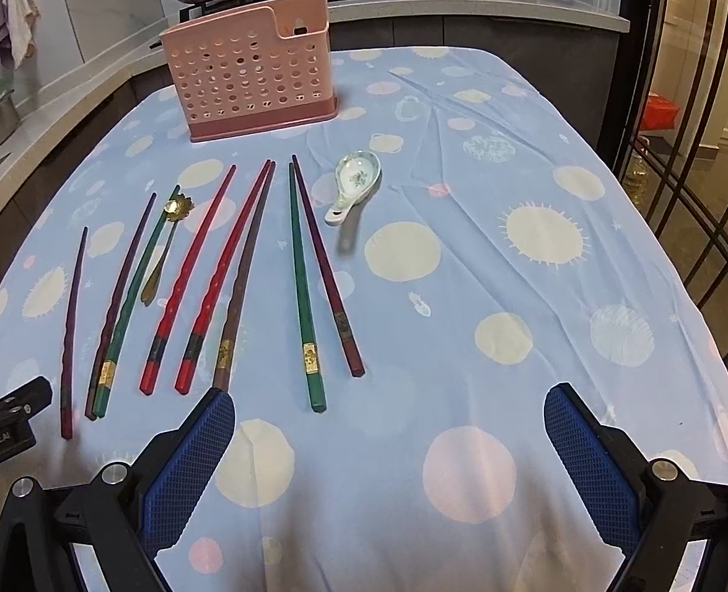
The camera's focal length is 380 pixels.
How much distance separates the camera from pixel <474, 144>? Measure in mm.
338 mm
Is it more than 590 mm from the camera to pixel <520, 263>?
no
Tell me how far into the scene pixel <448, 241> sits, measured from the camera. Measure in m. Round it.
0.26 m
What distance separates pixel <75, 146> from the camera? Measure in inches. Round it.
23 in
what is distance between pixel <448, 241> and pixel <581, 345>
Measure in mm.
114 mm
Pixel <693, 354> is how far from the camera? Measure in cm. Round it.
18 cm
